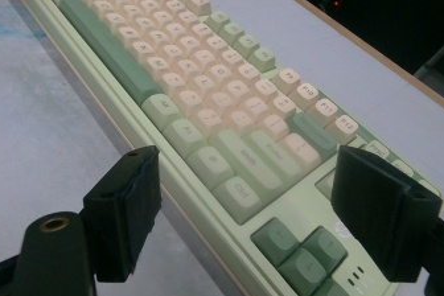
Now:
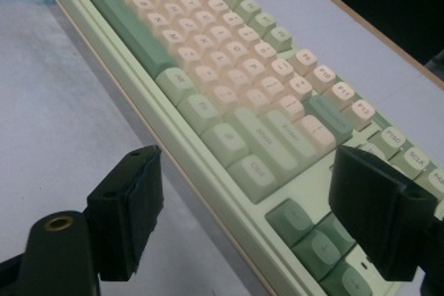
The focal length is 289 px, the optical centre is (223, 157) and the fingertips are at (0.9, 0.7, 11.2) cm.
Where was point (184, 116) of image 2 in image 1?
[169, 141]
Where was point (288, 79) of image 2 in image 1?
[272, 99]
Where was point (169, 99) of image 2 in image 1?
[155, 125]
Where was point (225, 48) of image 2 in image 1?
[209, 71]
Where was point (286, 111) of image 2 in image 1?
[270, 131]
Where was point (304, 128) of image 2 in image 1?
[288, 147]
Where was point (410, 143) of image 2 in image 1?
[395, 155]
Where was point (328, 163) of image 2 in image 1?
[313, 180]
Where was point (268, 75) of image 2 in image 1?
[252, 96]
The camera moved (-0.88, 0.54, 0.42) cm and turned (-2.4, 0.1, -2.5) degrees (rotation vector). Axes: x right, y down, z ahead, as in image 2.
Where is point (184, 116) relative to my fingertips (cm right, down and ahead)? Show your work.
In image 1: (169, 141)
Lens distortion: small
With the camera's turn undone = (169, 141) rotated by (2.4, -0.1, 2.5) degrees = (169, 126)
Parallax in x = 169 − 184 = -15 px
Pixels from centre = 169 − 223 = -54 px
Depth = (focal length × move right − pixels from centre × move ahead) ÷ parallax = (289 × (-0.88) − (-54) × 0.42) ÷ (-15) = (-254.32 − (-22.68)) ÷ (-15) = -231.64 ÷ (-15) = 15.4 cm
Right of the camera = (x − centre x) × depth ÷ focal length = (184 − 223) × 15.4 ÷ 289 = -2.1 cm
Down from the camera = (y − centre y) × depth ÷ focal length = (116 − 157) × 15.4 ÷ 289 = -2.2 cm
Offset = (right, down, depth) − fingertips = (-2.1, -2.2, 15.4) − (0.9, 0.7, 11.2) = (-3.0, -2.9, 4.2) cm
Would closing now pinch that exact spot? no
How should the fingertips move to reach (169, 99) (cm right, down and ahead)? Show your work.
In image 1: (155, 125)
Lens distortion: small
With the camera's turn undone = (155, 125) rotated by (2.4, -0.1, 2.5) degrees = (156, 110)
Parallax in x = 156 − 169 = -13 px
Pixels from centre = 156 − 223 = -67 px
Depth = (focal length × move right − pixels from centre × move ahead) ÷ parallax = (289 × (-0.88) − (-67) × 0.42) ÷ (-13) = (-254.32 − (-28.14)) ÷ (-13) = -226.18 ÷ (-13) = 17.4 cm
Right of the camera = (x − centre x) × depth ÷ focal length = (169 − 223) × 17.4 ÷ 289 = -3.3 cm
Down from the camera = (y − centre y) × depth ÷ focal length = (99 − 157) × 17.4 ÷ 289 = -3.5 cm
Offset = (right, down, depth) − fingertips = (-3.3, -3.5, 17.4) − (0.9, 0.7, 11.2) = (-4.2, -4.2, 6.2) cm
Would closing now pinch that exact spot? no
